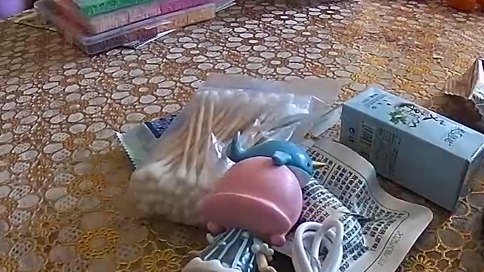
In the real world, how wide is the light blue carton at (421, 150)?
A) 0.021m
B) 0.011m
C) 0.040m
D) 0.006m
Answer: C)
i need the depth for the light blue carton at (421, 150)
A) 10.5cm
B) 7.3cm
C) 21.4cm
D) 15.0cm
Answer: C)
